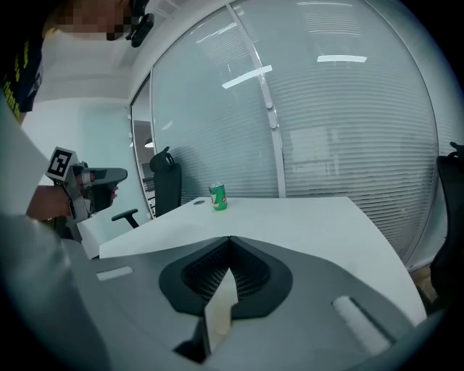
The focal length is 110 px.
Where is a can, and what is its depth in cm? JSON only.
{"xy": [217, 196], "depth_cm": 43.8}
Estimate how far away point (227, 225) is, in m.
0.339
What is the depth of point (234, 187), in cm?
65.7
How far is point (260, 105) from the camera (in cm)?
45.9
